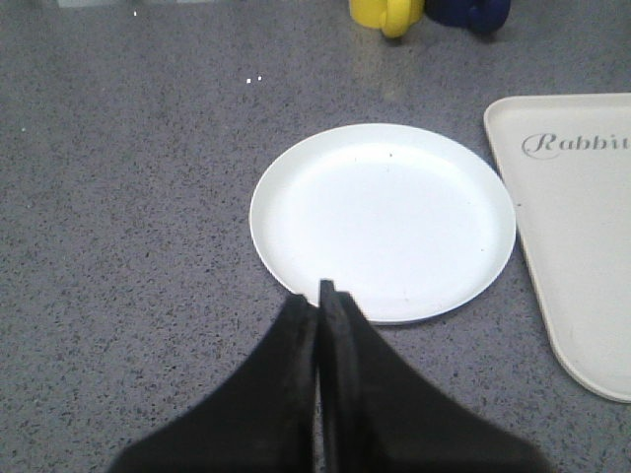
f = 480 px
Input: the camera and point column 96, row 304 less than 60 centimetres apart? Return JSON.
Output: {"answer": true}
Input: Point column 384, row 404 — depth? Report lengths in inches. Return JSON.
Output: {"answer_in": 2.7}
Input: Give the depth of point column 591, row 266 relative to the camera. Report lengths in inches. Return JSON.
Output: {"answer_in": 12.7}
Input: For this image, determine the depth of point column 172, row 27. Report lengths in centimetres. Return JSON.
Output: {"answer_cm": 59.0}
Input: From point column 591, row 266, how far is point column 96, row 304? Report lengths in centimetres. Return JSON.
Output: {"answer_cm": 33.2}
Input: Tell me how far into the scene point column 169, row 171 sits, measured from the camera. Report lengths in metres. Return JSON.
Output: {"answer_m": 0.416}
